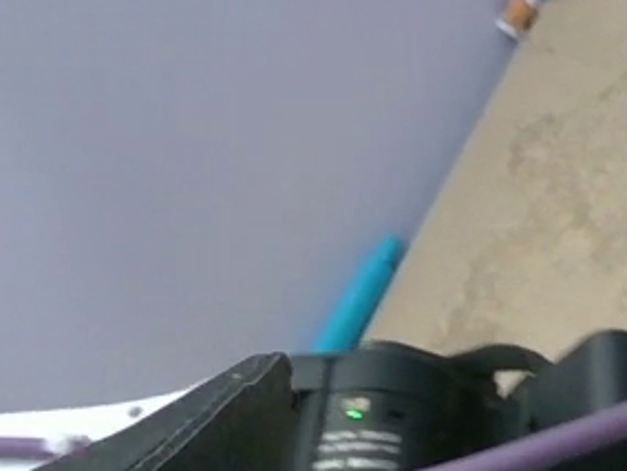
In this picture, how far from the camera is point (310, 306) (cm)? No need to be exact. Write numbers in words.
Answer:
ninety-eight centimetres
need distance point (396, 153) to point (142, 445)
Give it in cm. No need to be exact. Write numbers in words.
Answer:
ninety-three centimetres
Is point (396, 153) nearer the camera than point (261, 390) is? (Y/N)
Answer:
N
